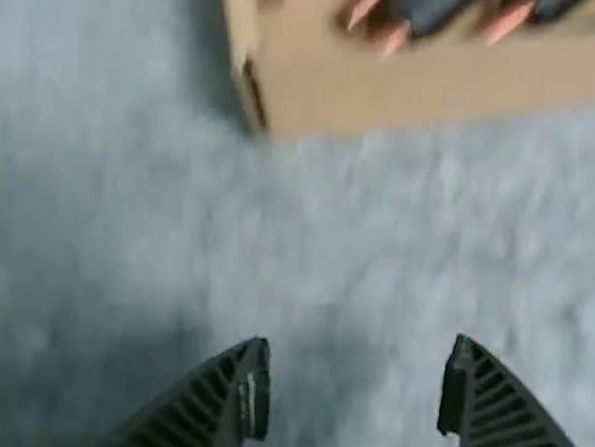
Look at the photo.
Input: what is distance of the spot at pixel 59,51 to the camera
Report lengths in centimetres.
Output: 20.3 cm
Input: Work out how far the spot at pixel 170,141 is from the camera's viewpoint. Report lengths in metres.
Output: 0.185 m
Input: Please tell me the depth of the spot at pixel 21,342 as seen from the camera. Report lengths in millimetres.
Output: 162 mm
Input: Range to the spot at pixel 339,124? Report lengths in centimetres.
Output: 17.9 cm
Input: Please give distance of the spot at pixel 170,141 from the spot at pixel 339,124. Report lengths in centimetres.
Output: 5.0 cm
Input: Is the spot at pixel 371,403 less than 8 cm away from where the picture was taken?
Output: No
